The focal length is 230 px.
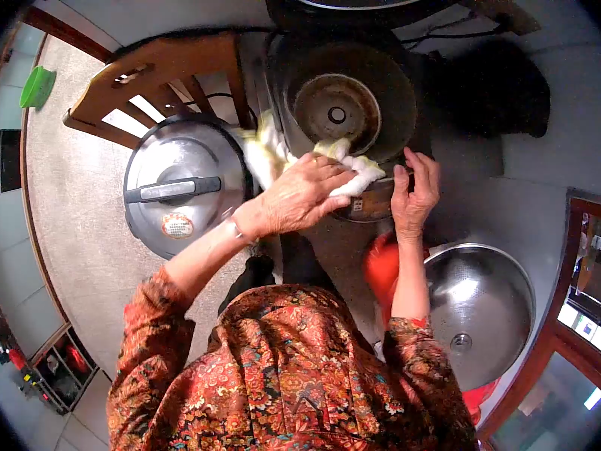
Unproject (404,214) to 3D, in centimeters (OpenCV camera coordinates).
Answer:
(15.2, -1.7, 31.5)

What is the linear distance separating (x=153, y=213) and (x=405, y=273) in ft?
1.824

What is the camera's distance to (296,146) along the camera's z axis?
1.076 feet

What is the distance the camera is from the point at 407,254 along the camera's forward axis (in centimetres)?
34.3

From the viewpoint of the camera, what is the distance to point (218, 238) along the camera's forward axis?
28.1 centimetres

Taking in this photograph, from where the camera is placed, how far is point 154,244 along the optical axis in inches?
20.30

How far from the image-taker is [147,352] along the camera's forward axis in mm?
183

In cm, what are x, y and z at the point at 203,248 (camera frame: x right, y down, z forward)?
(-12.3, 2.9, 27.7)

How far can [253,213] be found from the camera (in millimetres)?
288

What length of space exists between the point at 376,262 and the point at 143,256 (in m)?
1.422

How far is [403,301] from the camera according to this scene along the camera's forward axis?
0.352 metres

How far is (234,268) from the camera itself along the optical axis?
4.286ft

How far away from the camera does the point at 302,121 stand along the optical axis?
0.440 metres

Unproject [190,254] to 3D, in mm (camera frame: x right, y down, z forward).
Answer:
(-142, 38, 274)
